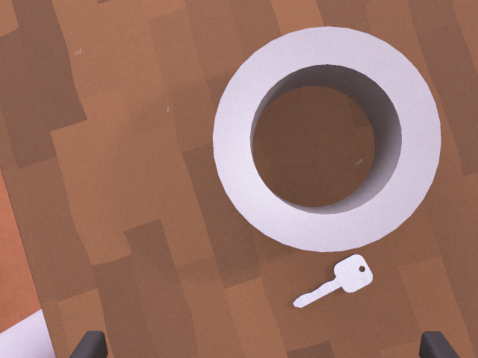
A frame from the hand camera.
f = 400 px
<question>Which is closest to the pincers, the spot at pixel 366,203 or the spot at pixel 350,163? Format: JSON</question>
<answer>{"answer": "spot at pixel 366,203"}</answer>
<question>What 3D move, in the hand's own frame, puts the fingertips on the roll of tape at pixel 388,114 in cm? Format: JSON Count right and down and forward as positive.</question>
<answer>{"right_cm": 6.8, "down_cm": -4.2, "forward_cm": 12.2}</answer>
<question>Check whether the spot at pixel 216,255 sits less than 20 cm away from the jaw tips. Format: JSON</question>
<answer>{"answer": true}</answer>
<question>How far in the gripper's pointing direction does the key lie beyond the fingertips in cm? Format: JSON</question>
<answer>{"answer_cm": 11.9}</answer>
